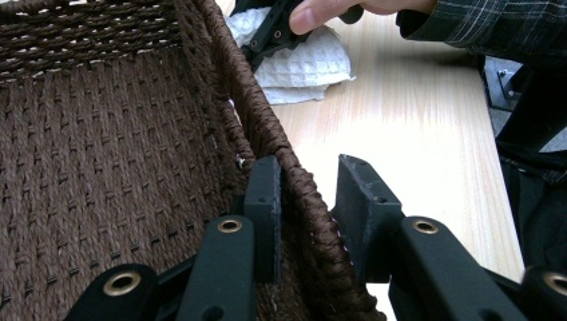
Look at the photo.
Input: What depth would a depth sensor at the camera report for the surface at (272,265) (mm)?
Output: The surface at (272,265) appears at a camera distance of 80mm.
Input: At what distance from the camera does the surface at (242,96) appear (mm)?
Output: The distance between the camera and the surface at (242,96) comes out to 142mm.
Input: depth from camera for the surface at (468,232)
Give it in mm.
Output: The distance between the lens and the surface at (468,232) is 219mm.
Input: what depth is the surface at (163,285) at
Give it in mm.
Output: The depth of the surface at (163,285) is 63mm.
